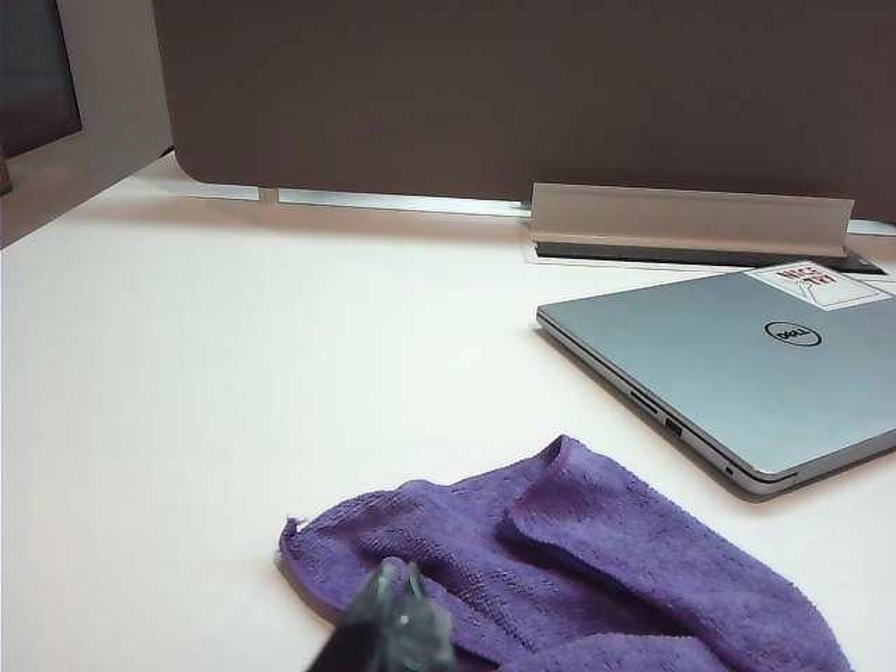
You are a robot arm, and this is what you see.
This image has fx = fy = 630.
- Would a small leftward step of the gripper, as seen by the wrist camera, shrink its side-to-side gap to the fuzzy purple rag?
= no
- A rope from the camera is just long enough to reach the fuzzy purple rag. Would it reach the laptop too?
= no
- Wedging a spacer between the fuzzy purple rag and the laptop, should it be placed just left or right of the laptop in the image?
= left
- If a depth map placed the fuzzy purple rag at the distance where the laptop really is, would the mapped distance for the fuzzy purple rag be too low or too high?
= too high
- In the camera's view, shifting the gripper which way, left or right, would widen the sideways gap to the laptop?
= left
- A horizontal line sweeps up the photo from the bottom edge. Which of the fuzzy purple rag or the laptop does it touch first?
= the fuzzy purple rag
